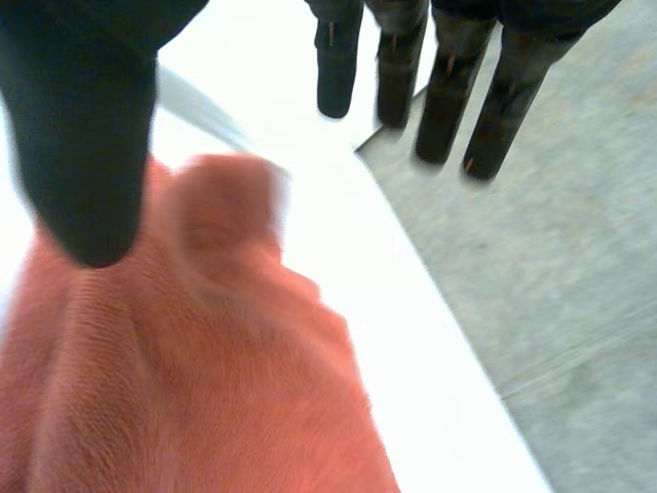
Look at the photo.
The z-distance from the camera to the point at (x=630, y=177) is 0.544 m.
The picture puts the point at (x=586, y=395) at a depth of 0.509 m.
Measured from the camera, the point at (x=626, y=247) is 0.525 m away.
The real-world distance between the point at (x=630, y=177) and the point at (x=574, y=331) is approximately 0.223 m.
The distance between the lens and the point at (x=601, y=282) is 0.532 m.
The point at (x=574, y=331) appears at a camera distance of 0.538 m.
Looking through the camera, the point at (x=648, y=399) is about 0.470 m away.
